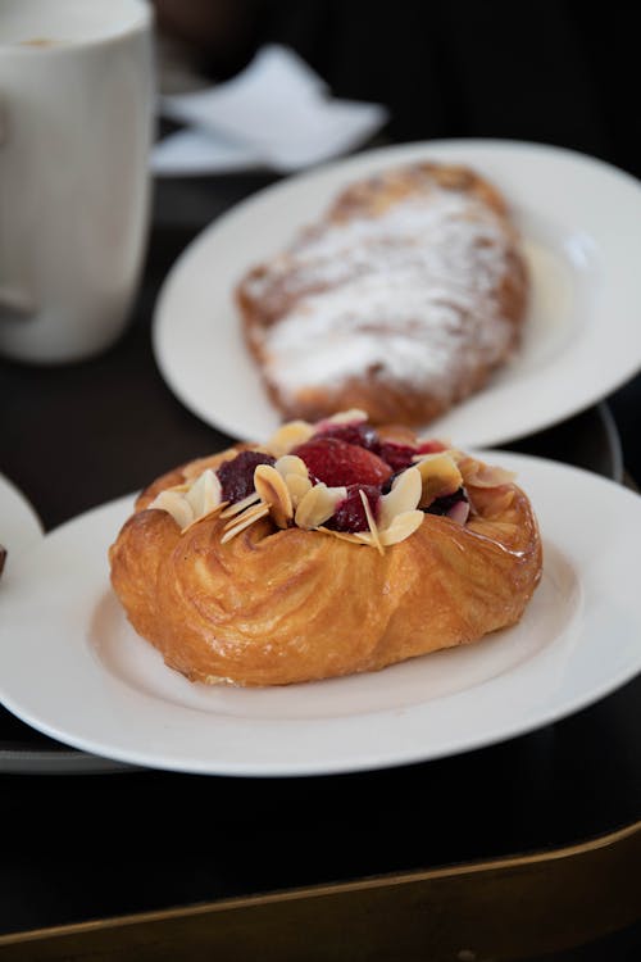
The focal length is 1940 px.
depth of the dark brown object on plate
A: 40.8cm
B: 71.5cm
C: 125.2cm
B
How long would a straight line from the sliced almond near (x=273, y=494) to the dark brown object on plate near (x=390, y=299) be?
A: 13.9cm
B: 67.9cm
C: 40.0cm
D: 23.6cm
D
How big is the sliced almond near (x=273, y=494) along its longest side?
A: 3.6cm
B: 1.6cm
B
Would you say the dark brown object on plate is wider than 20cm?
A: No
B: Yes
A
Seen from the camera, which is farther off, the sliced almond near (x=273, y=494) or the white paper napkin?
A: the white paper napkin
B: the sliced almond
A
